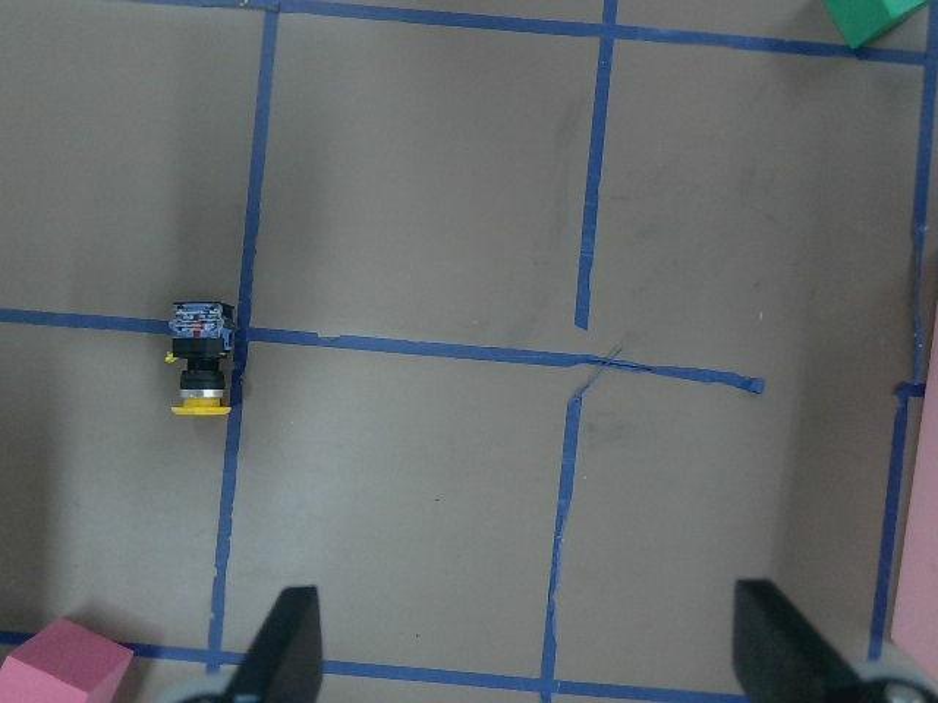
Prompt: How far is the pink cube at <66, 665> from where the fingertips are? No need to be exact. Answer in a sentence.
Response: Distance from the claw tips to the pink cube at <66, 665> is estimated at 43 cm.

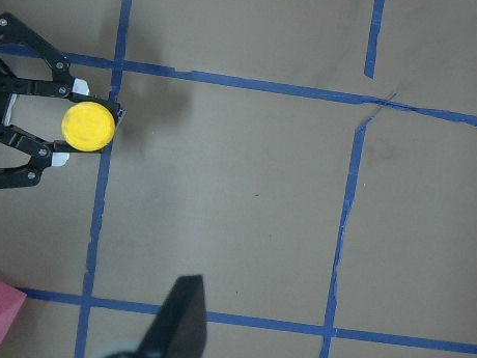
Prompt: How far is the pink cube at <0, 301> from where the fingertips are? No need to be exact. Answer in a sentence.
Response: Distance from the claw tips to the pink cube at <0, 301> is estimated at 43 cm.

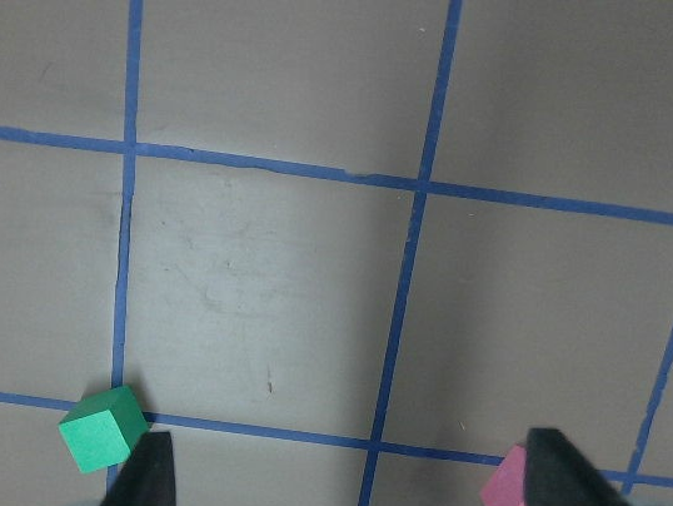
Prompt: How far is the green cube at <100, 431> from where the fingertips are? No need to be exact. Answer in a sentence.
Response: Distance from the claw tips to the green cube at <100, 431> is estimated at 38 cm.

